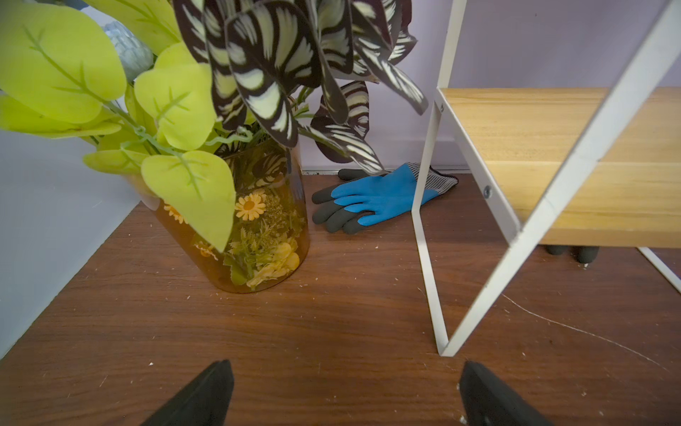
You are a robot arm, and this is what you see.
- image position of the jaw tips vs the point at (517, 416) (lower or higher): higher
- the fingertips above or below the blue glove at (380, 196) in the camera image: below
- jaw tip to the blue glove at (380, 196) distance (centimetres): 28.6
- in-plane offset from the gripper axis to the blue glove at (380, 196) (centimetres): right 5.9, down 3.1
